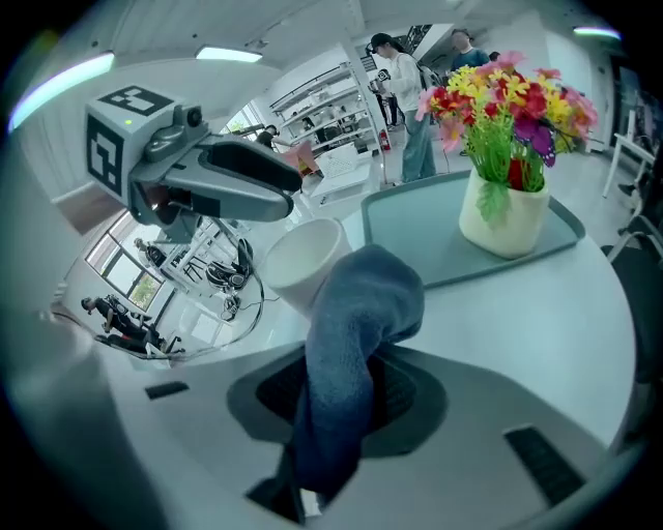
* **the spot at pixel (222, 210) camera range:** 10 cm
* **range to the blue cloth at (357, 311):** 8 cm
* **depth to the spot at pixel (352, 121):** 245 cm
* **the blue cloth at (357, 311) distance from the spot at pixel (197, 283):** 321 cm
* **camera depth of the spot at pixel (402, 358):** 7 cm
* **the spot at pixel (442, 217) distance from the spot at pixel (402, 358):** 22 cm
